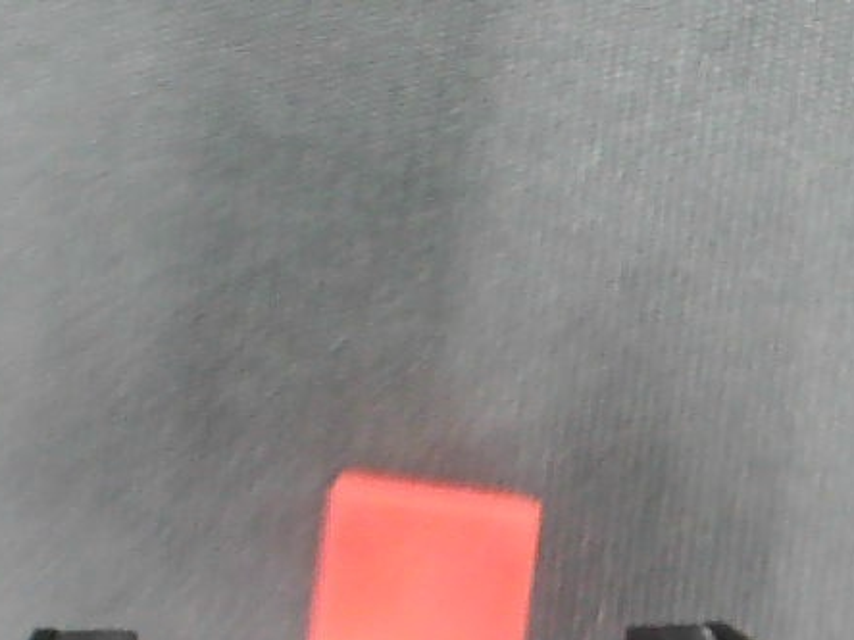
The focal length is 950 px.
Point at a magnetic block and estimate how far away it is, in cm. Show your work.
Position in the image: (426, 566)
Endpoints: (316, 584), (527, 614)
Apparent size = √((527 - 316)² + (614 - 584)²) = 213 px
Actual size ≈ 3.3 cm
Distance from the camera = focal length · actual size / apparent size = 950 · 3.3 / 213 = 14.7 cm
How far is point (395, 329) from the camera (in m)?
0.18
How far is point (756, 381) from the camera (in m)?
0.18
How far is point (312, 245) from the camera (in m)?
0.18
